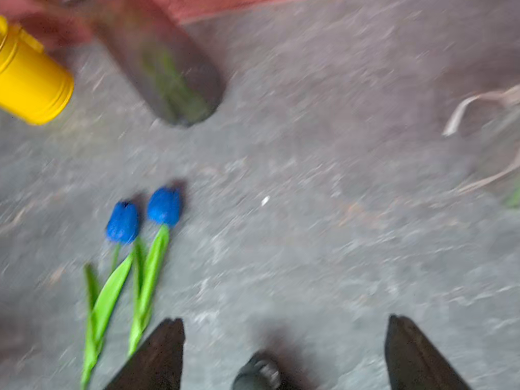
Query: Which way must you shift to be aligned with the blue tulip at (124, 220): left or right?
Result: left
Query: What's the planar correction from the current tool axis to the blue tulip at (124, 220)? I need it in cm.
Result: 17.8 left, 15.7 down
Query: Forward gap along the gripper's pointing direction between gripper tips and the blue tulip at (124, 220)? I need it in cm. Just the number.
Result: 24.8
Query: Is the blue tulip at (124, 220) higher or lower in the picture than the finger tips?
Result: higher
